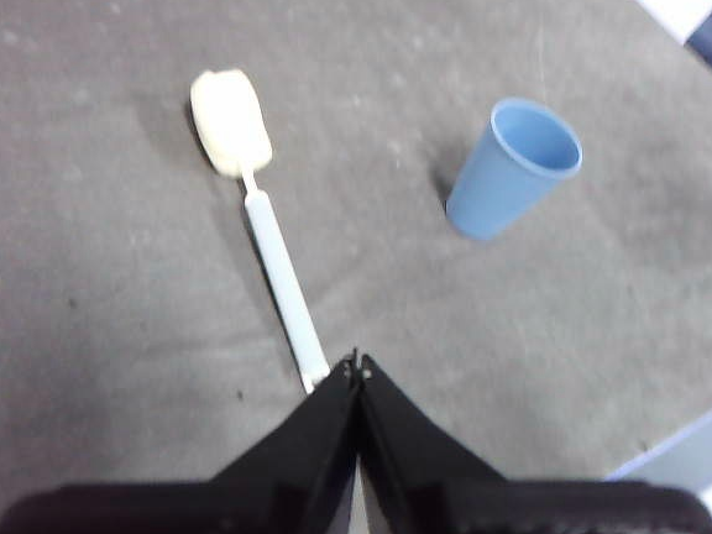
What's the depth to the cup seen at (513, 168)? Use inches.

16.8

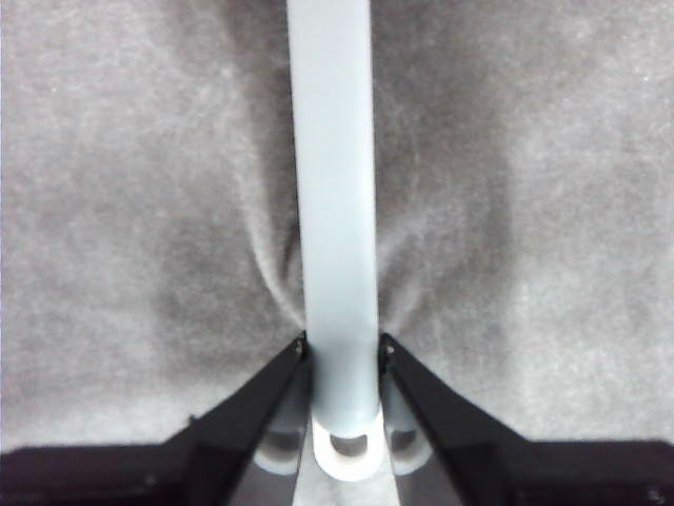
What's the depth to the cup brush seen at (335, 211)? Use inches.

4.4

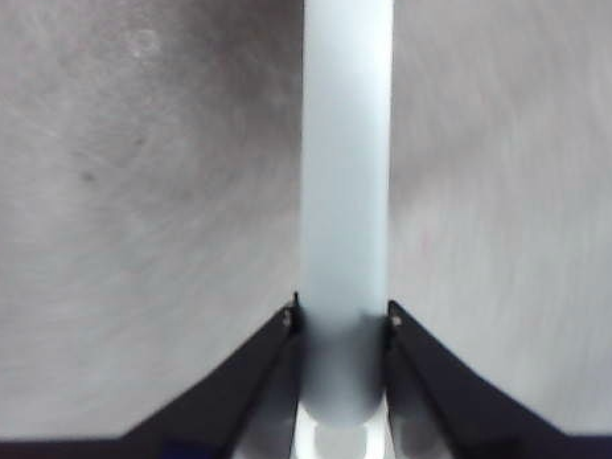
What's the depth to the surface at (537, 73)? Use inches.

10.7

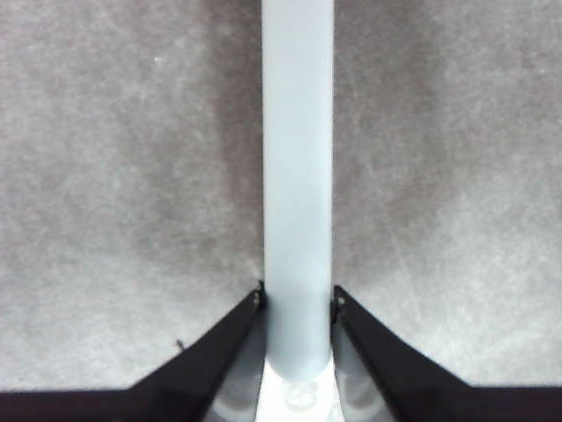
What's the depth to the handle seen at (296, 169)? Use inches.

4.5

